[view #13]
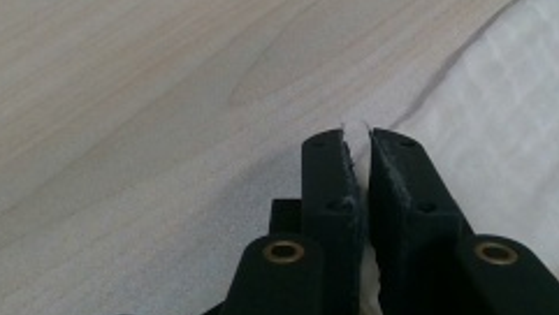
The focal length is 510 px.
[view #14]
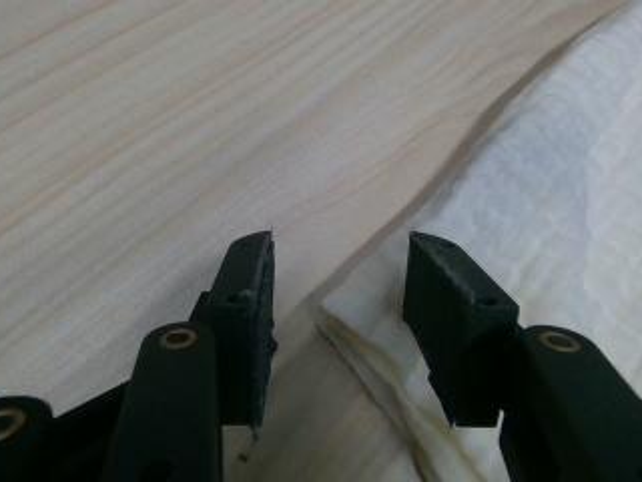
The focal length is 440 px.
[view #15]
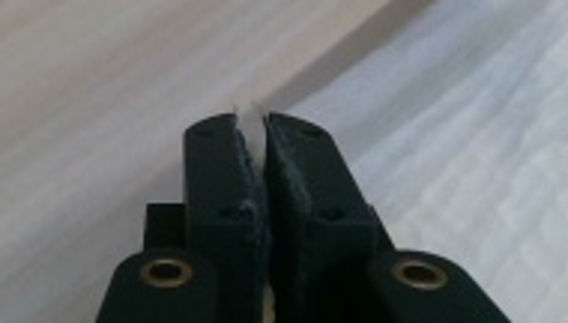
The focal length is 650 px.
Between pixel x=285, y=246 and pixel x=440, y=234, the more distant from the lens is pixel x=440, y=234.
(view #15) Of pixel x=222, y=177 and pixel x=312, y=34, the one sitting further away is pixel x=312, y=34.
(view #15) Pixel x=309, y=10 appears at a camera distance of 188 mm.
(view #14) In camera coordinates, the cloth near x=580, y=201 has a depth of 138 mm.
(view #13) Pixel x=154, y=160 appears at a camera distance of 121 mm.
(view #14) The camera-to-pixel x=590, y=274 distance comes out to 130 mm.
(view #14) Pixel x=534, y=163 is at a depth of 139 mm.
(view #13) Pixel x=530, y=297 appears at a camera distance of 60 mm.
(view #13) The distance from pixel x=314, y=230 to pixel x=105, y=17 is 95 mm.
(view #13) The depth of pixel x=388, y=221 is 82 mm.
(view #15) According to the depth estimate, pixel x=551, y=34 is 197 mm from the camera.
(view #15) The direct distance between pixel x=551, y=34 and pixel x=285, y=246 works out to 141 mm.
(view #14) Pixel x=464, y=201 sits 124 mm from the camera.
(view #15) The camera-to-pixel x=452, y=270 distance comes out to 78 mm.
